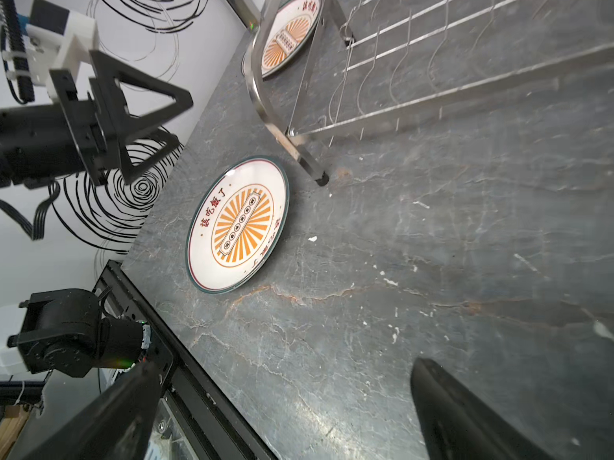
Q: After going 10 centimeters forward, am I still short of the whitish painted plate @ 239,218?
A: Yes
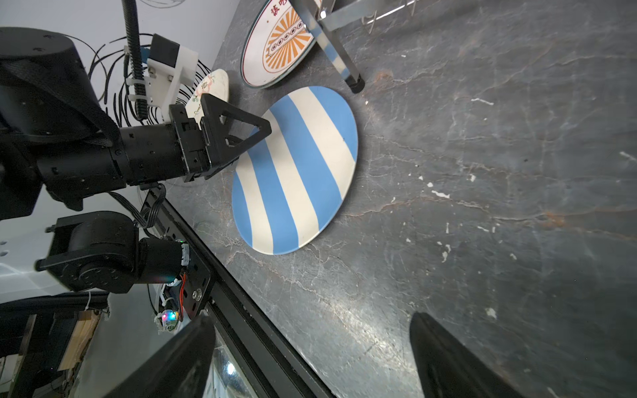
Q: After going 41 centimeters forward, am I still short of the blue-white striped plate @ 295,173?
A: No
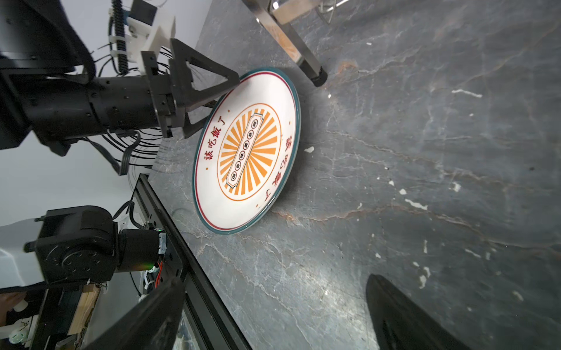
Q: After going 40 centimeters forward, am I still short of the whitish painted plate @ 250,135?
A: No
